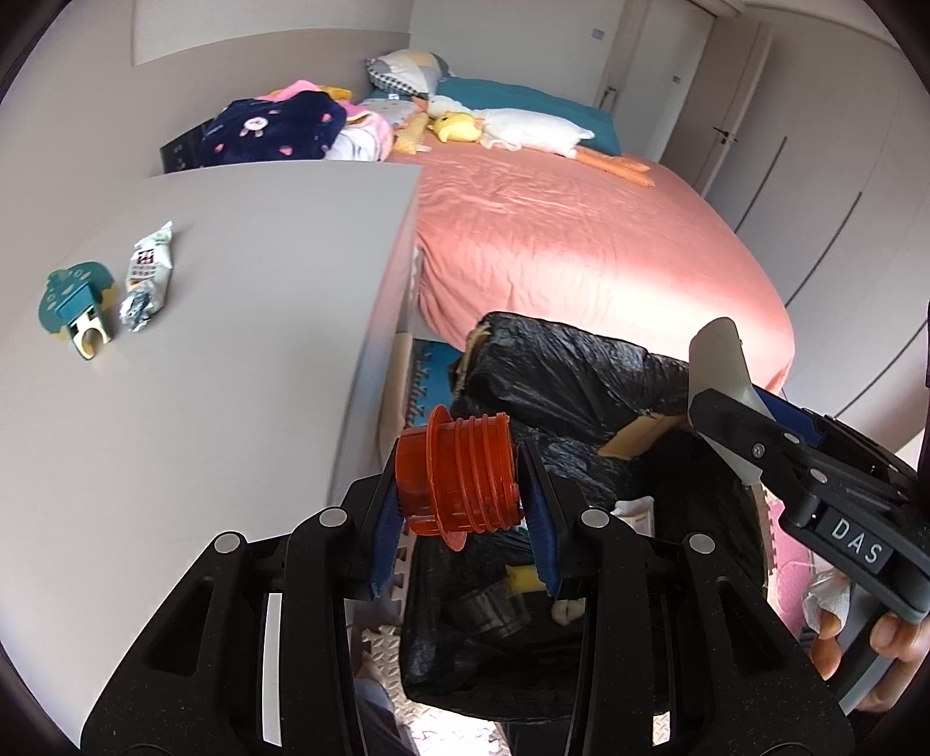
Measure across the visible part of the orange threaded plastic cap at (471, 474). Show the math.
True span ≈ 3.4 cm
Edge pixels: (396, 486), (515, 468)
Span in pixels = √((515 - 396)² + (486 - 468)²) = 120 px
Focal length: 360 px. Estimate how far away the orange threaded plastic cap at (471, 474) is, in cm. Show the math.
Distance from the camera = focal length · true span / span in pixels = 360 · 3.4 / 120 = 10.2 cm
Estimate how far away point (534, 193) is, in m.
1.061
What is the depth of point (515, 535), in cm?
43.9
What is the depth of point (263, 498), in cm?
15.3
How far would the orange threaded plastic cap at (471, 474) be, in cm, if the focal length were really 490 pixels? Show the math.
Distance from the camera = focal length · true span / span in pixels = 490 · 3.4 / 120 = 13.9 cm
